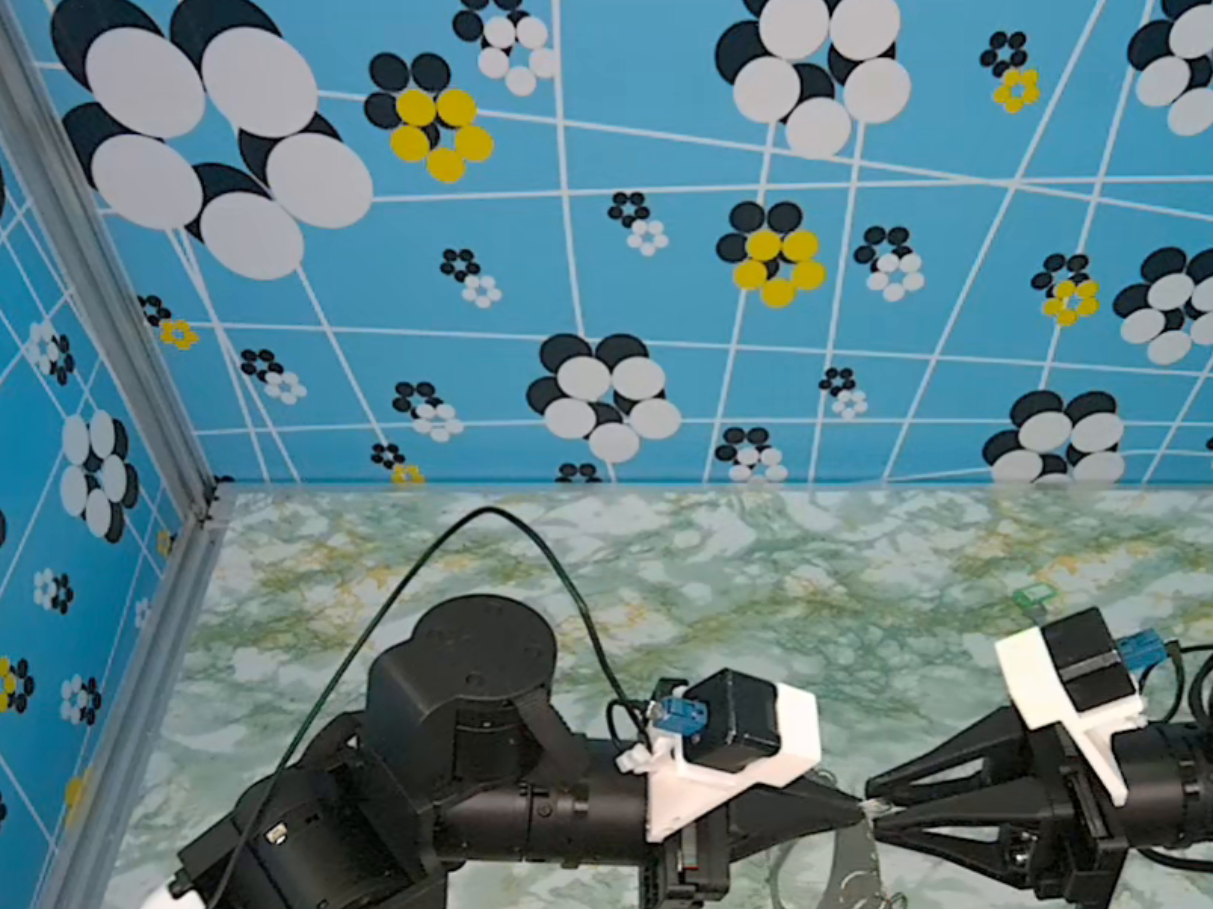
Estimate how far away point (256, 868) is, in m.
0.431
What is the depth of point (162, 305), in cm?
108.0
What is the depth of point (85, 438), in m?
1.057
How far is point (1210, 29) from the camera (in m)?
0.881
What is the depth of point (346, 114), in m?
0.941
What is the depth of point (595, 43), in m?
0.901
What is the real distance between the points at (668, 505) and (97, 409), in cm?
57.5
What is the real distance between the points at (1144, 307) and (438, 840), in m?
0.919
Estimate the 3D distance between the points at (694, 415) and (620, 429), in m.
0.082
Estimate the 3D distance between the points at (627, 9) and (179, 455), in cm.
66.1
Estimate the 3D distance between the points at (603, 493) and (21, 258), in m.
0.589
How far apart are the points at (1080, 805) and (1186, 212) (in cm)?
72.8
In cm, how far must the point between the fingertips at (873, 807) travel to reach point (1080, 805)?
9.4
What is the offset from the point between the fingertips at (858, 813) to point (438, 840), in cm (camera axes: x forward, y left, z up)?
-5.2, 18.7, -0.1
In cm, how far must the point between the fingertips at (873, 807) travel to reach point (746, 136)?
65.4
